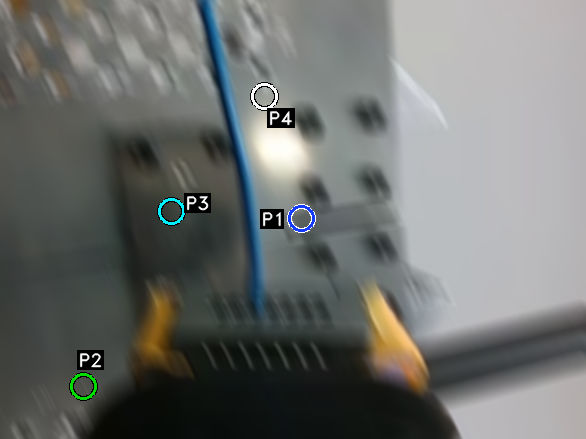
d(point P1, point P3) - 6 cm
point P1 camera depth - 25 cm
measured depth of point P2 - 23 cm
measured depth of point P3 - 22 cm
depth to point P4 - 23 cm
